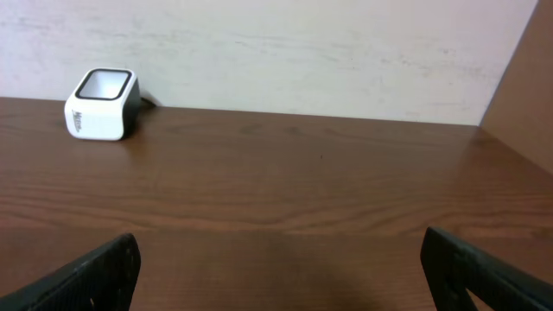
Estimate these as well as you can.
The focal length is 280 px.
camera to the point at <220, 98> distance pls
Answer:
0.603 meters
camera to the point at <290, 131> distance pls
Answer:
0.555 meters
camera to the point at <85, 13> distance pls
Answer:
0.506 meters
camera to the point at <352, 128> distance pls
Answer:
0.596 meters
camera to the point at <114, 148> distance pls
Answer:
0.446 meters
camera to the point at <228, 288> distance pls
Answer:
0.259 meters
